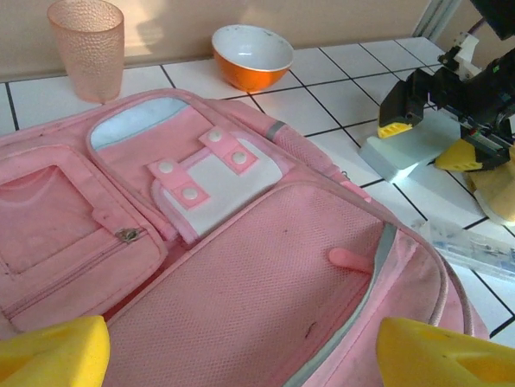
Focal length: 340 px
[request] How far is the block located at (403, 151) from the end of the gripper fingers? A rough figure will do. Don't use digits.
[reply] four hundred twenty-five millimetres
